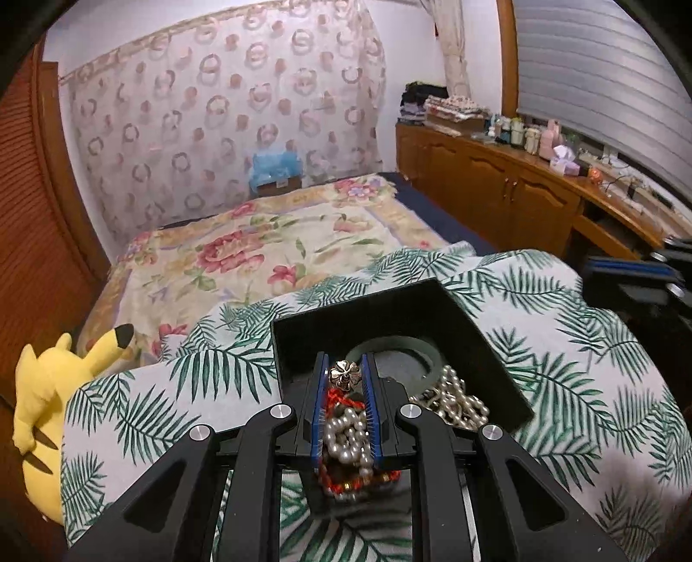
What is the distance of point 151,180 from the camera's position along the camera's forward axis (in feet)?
4.491

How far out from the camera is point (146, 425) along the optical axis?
166 mm

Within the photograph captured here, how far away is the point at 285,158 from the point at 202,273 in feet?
4.032

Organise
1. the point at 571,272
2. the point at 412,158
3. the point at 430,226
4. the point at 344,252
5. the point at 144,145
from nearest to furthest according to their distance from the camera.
1. the point at 571,272
2. the point at 344,252
3. the point at 430,226
4. the point at 144,145
5. the point at 412,158

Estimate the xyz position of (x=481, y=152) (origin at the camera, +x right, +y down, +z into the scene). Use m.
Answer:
(0.742, -0.776, 1.168)

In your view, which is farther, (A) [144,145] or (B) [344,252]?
(A) [144,145]

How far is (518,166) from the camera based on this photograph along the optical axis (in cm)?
98.5

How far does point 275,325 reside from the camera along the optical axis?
0.174m

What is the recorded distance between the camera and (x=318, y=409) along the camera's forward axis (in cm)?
8.3

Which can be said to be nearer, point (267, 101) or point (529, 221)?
point (529, 221)

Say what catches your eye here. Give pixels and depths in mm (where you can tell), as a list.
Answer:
- pearl necklace (454, 397)
- green bangle (393, 341)
- open black box (346, 311): 187 mm

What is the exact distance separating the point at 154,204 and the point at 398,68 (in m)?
2.091

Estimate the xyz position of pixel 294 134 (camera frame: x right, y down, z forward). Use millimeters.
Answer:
(-361, -1132, 1616)

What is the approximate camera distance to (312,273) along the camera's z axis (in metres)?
0.768

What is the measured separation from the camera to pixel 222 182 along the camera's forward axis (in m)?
1.629

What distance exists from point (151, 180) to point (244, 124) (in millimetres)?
769

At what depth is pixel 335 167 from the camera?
6.063 ft

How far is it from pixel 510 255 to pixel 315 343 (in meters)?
0.283
